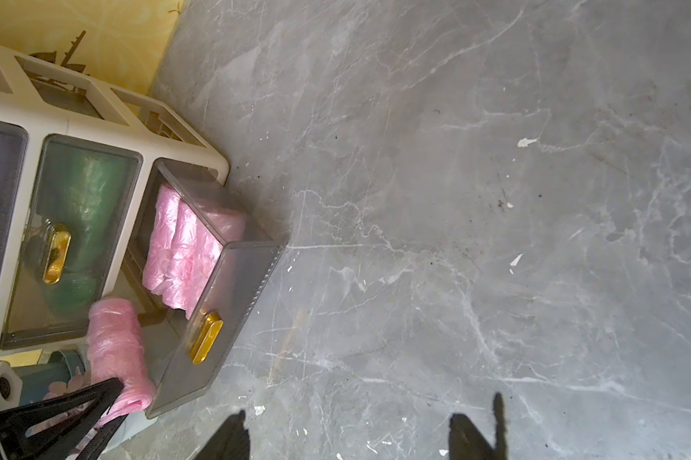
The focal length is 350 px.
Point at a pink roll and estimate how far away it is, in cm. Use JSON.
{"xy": [113, 332], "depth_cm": 27.8}
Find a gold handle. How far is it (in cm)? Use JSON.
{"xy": [213, 322], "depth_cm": 29.2}
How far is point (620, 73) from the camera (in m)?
0.19
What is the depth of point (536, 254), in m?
0.21
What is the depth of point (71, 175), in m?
0.27
